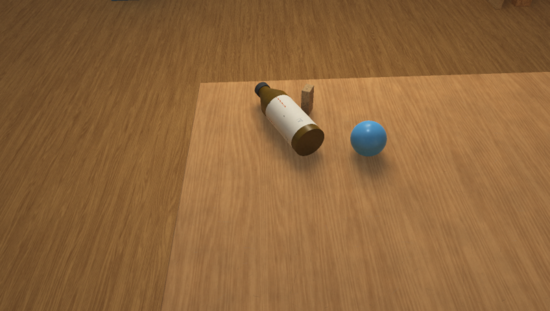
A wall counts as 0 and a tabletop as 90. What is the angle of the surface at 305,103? 0°
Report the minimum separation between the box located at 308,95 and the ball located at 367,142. 111 millimetres
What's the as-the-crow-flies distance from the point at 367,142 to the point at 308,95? 160 millimetres
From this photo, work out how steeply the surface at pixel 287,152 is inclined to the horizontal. 0°
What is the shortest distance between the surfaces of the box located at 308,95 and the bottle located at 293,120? 17 millimetres
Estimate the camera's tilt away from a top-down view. 46°
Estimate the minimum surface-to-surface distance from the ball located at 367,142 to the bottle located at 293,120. 46 millimetres
